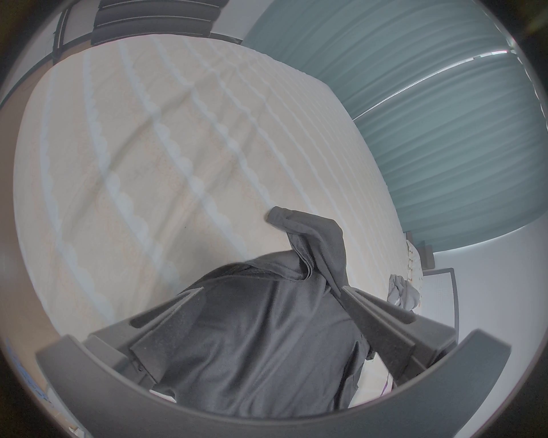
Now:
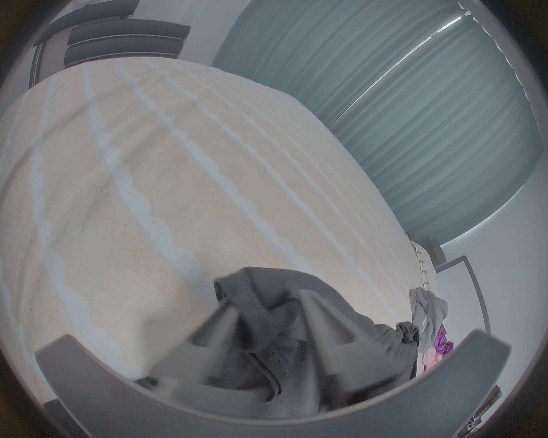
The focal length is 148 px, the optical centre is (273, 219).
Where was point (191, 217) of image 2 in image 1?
[278, 188]
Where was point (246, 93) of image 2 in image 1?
[291, 88]
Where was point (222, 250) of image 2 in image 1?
[291, 206]
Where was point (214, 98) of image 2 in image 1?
[273, 98]
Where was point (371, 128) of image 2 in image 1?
[392, 129]
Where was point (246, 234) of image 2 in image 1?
[300, 201]
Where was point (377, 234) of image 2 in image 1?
[372, 222]
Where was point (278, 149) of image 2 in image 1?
[315, 148]
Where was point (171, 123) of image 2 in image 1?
[256, 123]
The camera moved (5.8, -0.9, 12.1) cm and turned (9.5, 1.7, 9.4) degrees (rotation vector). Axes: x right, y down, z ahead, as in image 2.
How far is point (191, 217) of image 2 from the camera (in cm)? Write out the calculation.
Match in image 1: (278, 188)
Lens distortion: too large to triangulate
Depth ≈ 10.5 cm
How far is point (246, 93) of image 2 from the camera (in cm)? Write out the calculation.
Match in image 1: (291, 88)
Lens distortion: too large to triangulate
Depth ≈ 33.7 cm
